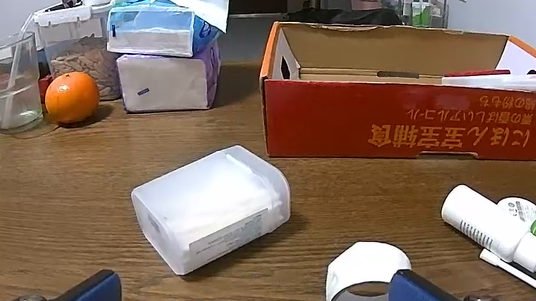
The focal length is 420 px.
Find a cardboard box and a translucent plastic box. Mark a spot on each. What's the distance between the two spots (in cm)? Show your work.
Cardboard box: pixel (341, 90), depth ≈ 31.2 cm
Translucent plastic box: pixel (209, 207), depth ≈ 24.0 cm
Offset across the image ≈ 12.2 cm
Depth offset = 31.2 - 24.0 = 7.2 cm
Straight-line distance = √(offset across the image² + depth offset²) = √(12.2² + 7.2²) = 14.2 cm
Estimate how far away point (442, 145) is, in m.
0.330
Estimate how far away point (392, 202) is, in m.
0.293
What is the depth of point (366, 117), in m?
0.323
